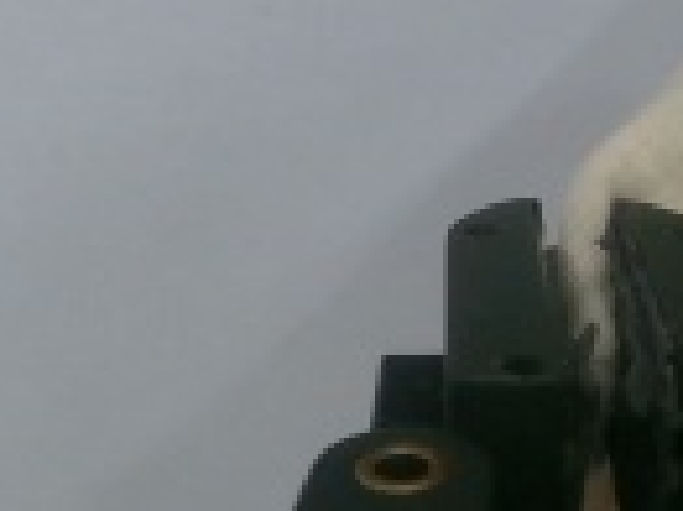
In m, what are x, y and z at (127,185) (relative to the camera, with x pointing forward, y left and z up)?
(0.234, 0.041, 0.014)

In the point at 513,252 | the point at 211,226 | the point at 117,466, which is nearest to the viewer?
the point at 513,252

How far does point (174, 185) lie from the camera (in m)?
0.23

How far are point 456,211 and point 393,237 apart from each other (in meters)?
0.01

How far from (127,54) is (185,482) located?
102mm

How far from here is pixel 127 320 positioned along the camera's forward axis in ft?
0.71

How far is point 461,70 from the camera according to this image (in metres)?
0.24

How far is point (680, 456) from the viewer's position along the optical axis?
3.16 inches

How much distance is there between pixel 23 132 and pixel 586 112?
0.379ft

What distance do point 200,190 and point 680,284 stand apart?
149 millimetres

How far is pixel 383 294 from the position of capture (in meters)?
0.21

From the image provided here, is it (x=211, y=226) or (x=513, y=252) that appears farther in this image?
(x=211, y=226)

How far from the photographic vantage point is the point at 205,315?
0.21 meters

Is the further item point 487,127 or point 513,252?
point 487,127

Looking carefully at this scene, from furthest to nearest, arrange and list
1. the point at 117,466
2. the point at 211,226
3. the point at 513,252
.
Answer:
the point at 211,226 > the point at 117,466 > the point at 513,252

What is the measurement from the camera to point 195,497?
0.635ft

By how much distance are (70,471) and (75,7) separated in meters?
0.11

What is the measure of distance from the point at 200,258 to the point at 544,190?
0.07 metres

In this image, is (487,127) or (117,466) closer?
(117,466)

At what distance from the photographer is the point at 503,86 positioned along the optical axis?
0.789 feet

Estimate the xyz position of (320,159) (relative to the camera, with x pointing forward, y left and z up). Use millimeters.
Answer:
(233, 3, 19)

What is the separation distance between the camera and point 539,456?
8.3cm

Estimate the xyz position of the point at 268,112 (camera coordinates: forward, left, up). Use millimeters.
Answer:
(242, 14, 29)
